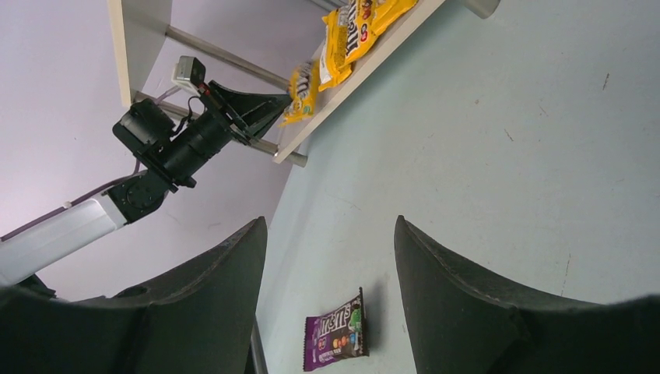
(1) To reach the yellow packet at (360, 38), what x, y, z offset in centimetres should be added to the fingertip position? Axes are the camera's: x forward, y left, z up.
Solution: 22.2, -3.3, 18.2
